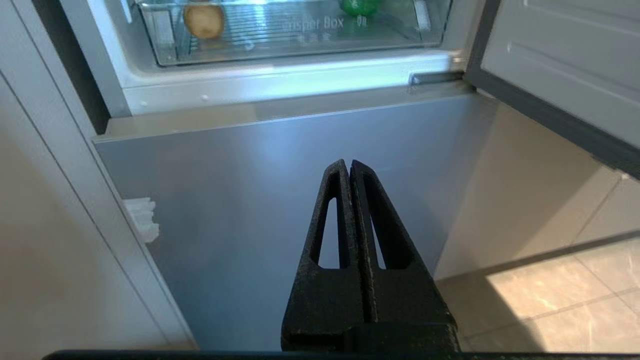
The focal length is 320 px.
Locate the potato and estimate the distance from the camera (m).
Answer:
(203, 20), 0.497 m

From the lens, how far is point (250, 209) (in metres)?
0.533

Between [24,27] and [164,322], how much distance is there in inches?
26.40

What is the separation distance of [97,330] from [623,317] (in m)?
1.507

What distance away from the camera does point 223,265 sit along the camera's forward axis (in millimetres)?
600

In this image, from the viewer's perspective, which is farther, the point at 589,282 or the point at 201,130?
the point at 589,282

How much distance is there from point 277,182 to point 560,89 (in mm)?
388

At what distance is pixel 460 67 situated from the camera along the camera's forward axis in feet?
1.786

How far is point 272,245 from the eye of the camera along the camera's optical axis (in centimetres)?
59.8

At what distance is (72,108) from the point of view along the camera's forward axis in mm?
457

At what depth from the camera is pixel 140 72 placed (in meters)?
0.436

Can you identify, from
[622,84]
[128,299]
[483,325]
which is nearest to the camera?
[622,84]

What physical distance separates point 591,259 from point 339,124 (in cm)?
125.7

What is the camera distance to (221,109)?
47.2 centimetres

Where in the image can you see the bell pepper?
(359, 6)

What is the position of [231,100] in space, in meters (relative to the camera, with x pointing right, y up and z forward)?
(-0.131, 0.117, 0.483)

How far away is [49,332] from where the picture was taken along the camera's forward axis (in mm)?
714

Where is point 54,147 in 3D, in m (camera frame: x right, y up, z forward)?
(-0.394, 0.048, 0.481)

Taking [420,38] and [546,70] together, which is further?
[420,38]
